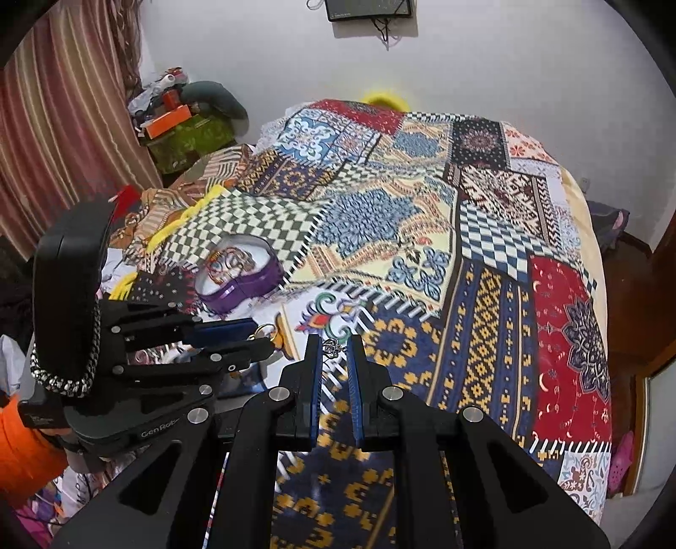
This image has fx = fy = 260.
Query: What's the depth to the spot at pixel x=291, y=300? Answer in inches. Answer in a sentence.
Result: The range from the camera to the spot at pixel x=291, y=300 is 8.8 in.
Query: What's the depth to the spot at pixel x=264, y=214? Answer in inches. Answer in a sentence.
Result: The range from the camera to the spot at pixel x=264, y=214 is 14.8 in.
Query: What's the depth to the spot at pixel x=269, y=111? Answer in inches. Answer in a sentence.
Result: The range from the camera to the spot at pixel x=269, y=111 is 53.8 in.
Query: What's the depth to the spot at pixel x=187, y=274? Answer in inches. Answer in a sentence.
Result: The range from the camera to the spot at pixel x=187, y=274 is 12.8 in.
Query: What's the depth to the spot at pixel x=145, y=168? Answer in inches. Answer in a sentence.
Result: The range from the camera to the spot at pixel x=145, y=168 is 53.8 in.
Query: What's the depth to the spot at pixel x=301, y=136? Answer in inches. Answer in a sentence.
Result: The range from the camera to the spot at pixel x=301, y=136 is 20.5 in.
